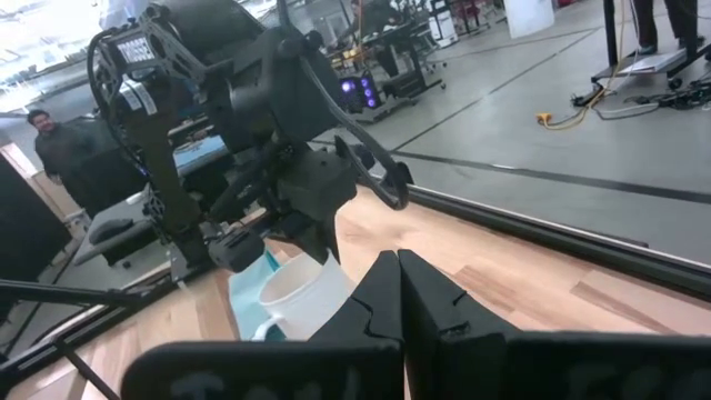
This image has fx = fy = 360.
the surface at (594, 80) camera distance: 300cm
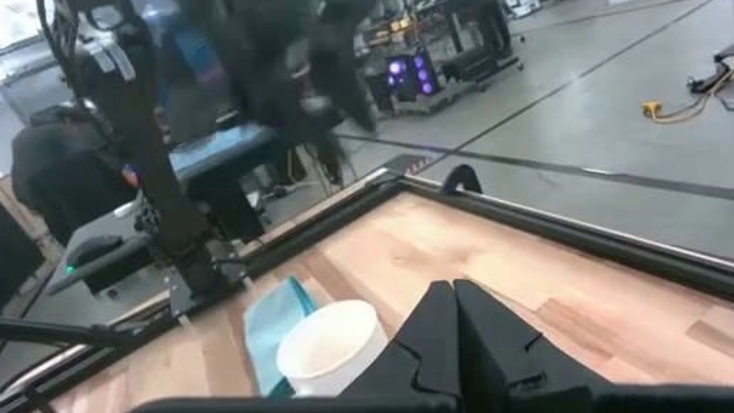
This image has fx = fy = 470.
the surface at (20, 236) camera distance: 451cm
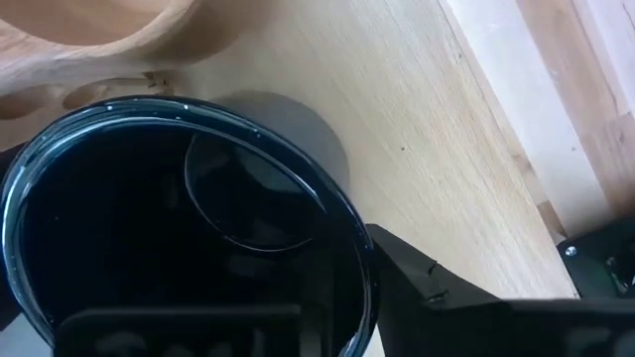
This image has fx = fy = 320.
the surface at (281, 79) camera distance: 15cm
